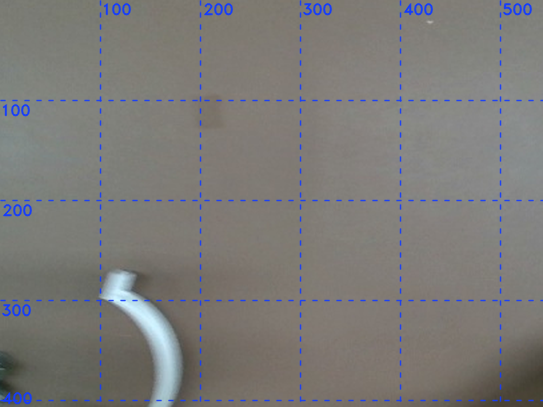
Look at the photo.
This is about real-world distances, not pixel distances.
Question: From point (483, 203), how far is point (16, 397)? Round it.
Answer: Around 0.48 m.

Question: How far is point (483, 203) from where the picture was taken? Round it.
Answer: Around 0.47 m.

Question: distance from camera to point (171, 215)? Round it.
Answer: Around 0.49 m.

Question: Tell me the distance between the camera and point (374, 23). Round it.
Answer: Around 0.47 m.

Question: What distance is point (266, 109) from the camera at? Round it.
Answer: Around 0.48 m.

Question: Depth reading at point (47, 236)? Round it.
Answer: Around 0.50 m.

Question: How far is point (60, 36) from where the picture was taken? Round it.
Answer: Around 0.49 m.

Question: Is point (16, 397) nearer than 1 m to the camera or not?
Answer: Yes.

